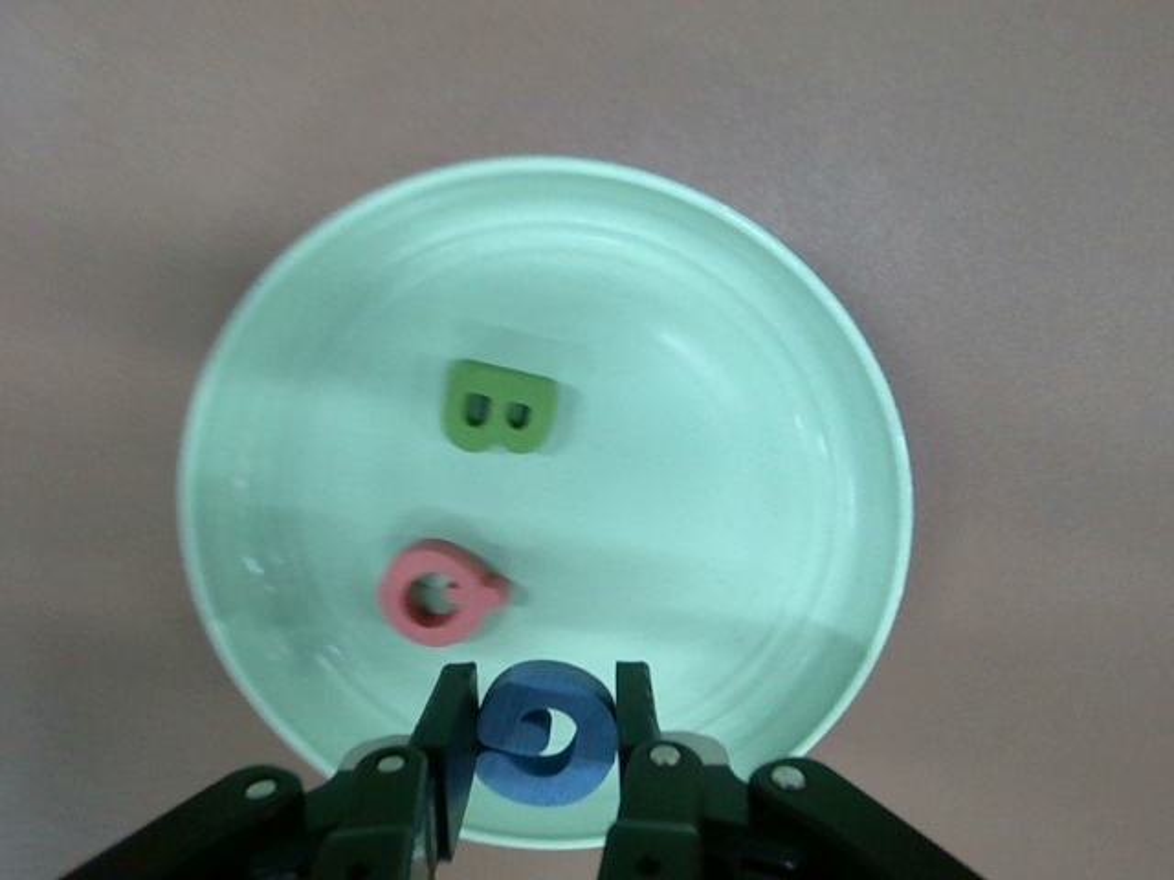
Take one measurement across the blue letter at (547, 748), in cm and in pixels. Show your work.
True size: about 3.0 cm
Edges: (547, 660), (547, 805)
Apparent size = 805 - 660 = 145 px
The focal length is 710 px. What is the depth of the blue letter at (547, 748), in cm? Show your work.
Distance from the camera = focal length * true size / apparent size = 710 * 3.0 / 145 = 14.7 cm
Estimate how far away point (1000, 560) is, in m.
0.215
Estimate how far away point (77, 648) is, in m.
0.231
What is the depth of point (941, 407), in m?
0.205
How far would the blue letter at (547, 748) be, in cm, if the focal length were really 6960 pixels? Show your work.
Distance from the camera = focal length * true size / apparent size = 6960 * 3.0 / 145 = 144.0 cm
